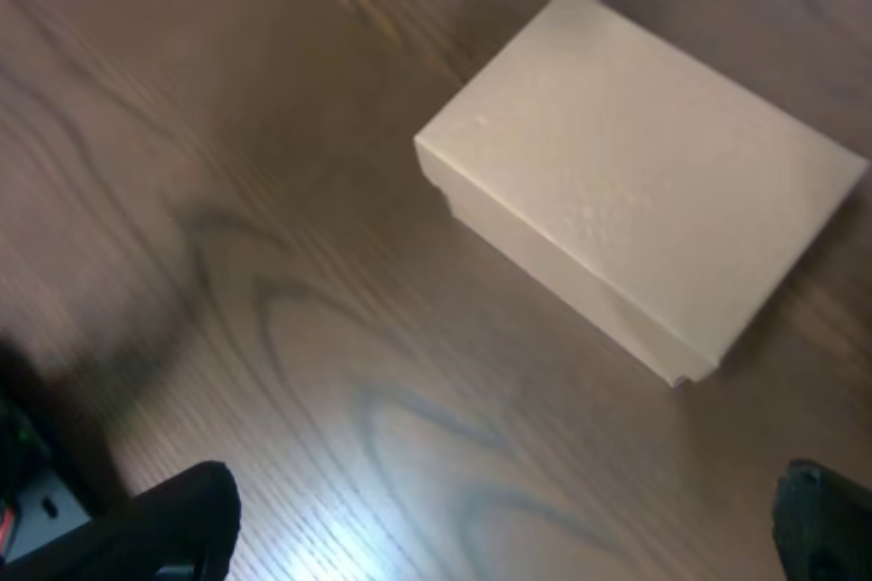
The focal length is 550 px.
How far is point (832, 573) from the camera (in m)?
0.082
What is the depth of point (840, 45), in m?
0.413
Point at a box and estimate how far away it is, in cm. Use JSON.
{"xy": [645, 184], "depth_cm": 28.2}
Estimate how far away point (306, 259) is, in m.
0.406
